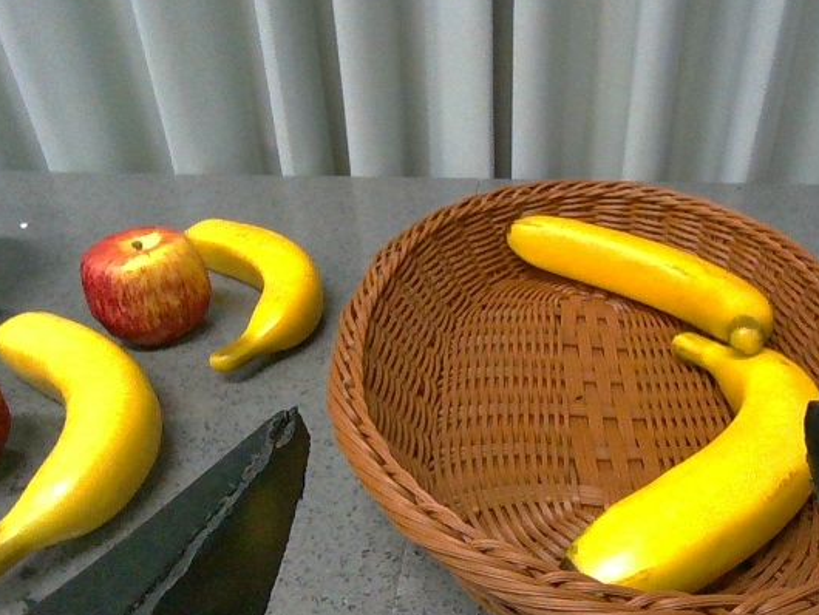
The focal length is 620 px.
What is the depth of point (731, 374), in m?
0.306
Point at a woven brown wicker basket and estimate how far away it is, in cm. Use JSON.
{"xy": [509, 396], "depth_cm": 32.6}
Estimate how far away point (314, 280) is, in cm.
39.7
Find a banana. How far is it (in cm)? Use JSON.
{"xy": [101, 461], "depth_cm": 26.2}
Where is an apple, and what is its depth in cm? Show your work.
Pixel: (144, 275)
Edge pixels: (128, 229), (166, 343)
Size in the image = √((166 − 128)² + (343 − 229)²) = 120 px
True size ≈ 7.5 cm
Distance from the camera = focal length × true size ÷ size in the image = 620 × 7.5 ÷ 120 = 38.8 cm
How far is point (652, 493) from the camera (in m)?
0.233
